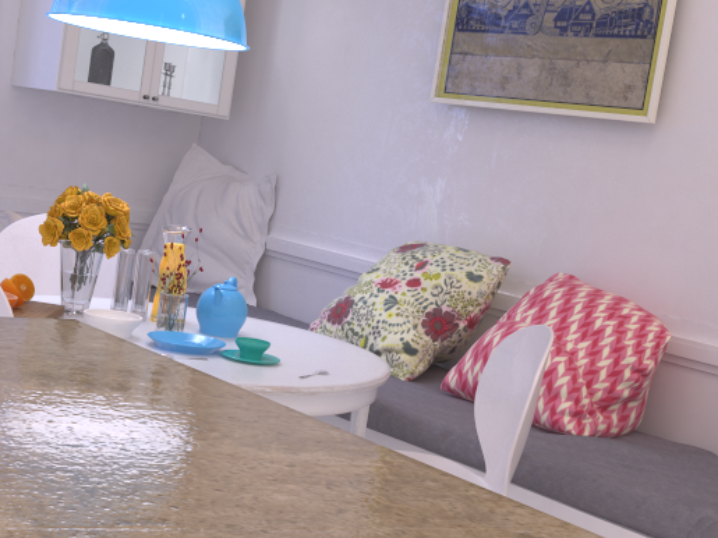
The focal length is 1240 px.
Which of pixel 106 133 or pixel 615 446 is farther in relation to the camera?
pixel 106 133

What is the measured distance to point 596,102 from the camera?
393 cm

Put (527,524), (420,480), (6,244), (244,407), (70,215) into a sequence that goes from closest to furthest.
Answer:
(527,524) < (420,480) < (244,407) < (70,215) < (6,244)

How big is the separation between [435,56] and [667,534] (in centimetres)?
226

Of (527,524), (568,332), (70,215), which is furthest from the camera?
(568,332)

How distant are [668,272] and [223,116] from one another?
7.41 feet

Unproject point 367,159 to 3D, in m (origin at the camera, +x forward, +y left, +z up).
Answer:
(4.82, -0.03, 0.43)

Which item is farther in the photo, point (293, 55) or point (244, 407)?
point (293, 55)

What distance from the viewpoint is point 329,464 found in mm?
1263

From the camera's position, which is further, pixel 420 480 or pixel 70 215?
pixel 70 215

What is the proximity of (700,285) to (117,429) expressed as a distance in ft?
8.92

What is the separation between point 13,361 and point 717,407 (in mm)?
2568

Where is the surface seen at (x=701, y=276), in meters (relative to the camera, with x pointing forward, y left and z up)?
(3.68, -1.02, -0.02)

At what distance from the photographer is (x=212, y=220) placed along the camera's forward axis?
17.3 feet

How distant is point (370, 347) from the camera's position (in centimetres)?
400

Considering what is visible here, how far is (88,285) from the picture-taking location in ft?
10.8

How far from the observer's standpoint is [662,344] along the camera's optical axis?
354 cm

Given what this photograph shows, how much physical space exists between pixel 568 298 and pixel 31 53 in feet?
8.15

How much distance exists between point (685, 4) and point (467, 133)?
942mm

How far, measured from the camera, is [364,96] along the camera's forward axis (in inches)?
191

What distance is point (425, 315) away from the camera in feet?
13.1

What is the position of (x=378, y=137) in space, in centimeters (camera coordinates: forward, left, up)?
(478, -8, 51)

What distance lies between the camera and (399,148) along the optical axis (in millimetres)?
4686
